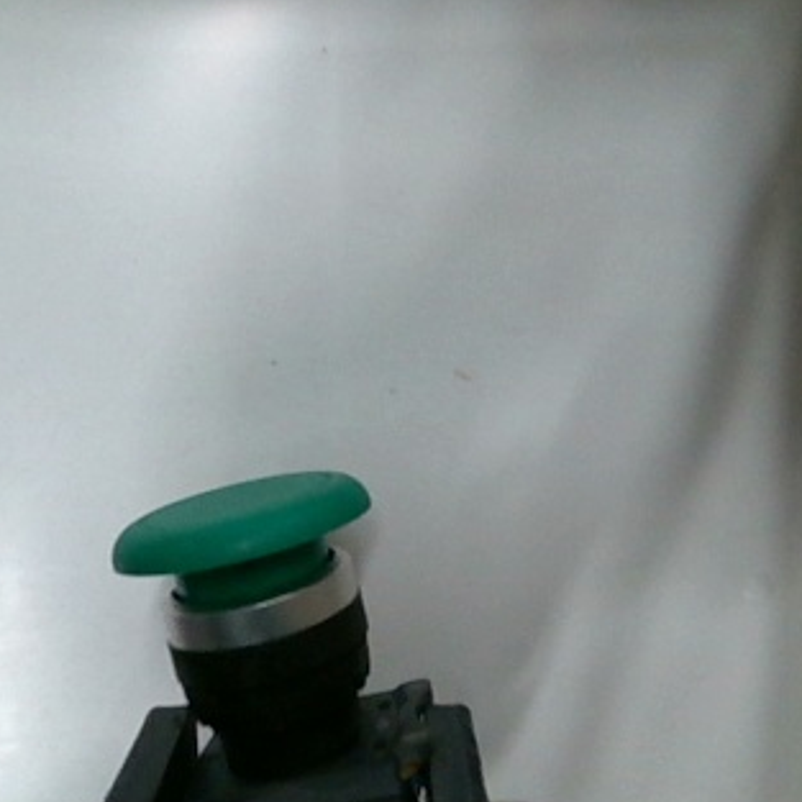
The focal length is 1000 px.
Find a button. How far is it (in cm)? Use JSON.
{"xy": [244, 534], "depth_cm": 13.9}
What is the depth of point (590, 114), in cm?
16.2
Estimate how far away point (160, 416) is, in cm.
16.8
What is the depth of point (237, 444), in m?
0.17
